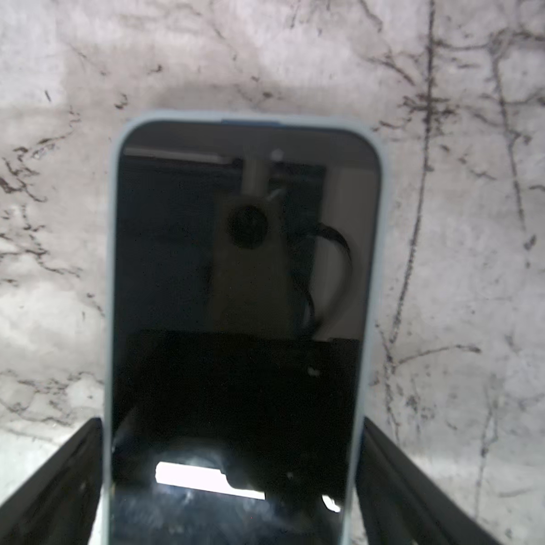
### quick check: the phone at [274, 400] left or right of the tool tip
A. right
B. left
A.

